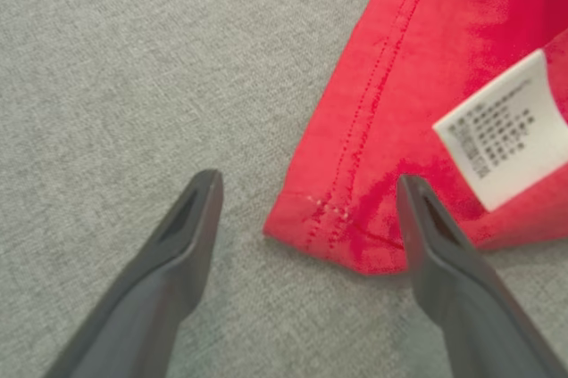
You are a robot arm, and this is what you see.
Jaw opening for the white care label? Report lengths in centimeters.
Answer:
~2.5 cm
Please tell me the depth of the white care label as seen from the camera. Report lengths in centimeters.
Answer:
~9.8 cm
